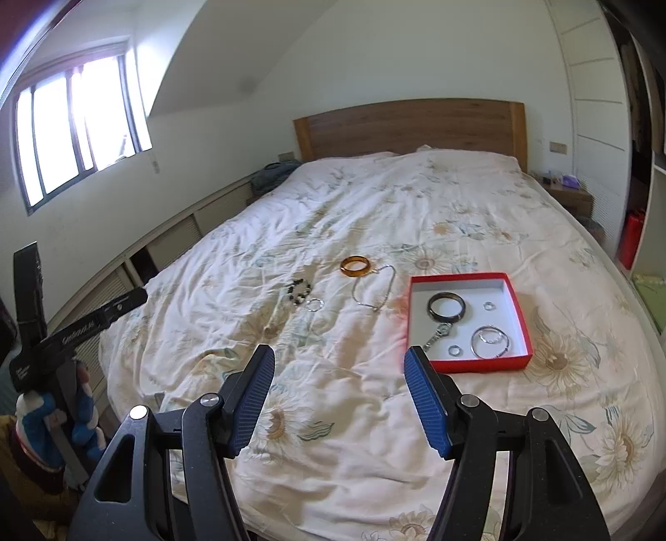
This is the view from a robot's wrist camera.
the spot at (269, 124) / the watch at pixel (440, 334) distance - 235.6 centimeters
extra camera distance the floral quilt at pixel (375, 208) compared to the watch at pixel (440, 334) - 51.2 centimeters
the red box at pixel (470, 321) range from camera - 42.3 centimeters
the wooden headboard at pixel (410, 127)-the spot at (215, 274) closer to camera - the spot at (215, 274)
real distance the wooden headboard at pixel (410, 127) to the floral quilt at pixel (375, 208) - 118.7 centimeters
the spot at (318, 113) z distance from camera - 180.7 centimeters
